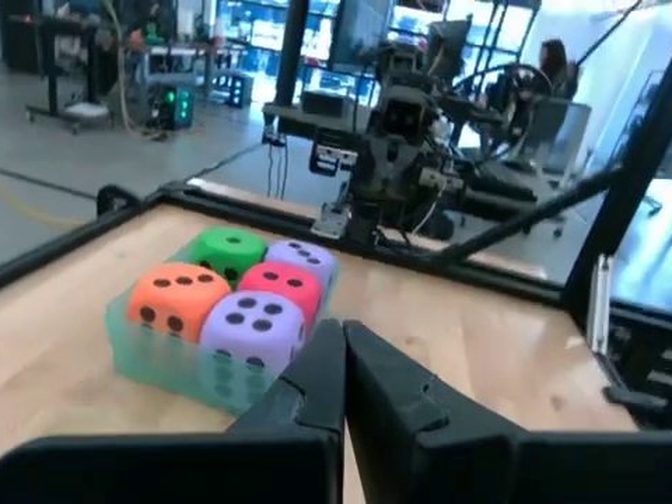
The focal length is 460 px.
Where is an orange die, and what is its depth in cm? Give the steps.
Pixel: (181, 297)
Opposite edges: (136, 282), (211, 310)
Span in pixels = sqrt((211 - 136)^2 + (310 - 282)^2) = 80 px
Actual span: about 7.5 cm
Depth = focal length * actual span / span in pixels = 460 * 7.5 / 80 = 43.1 cm
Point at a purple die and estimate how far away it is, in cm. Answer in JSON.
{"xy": [255, 322], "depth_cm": 39.1}
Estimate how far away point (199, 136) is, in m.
4.948
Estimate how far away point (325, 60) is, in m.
1.165
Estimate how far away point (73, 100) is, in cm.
473.8
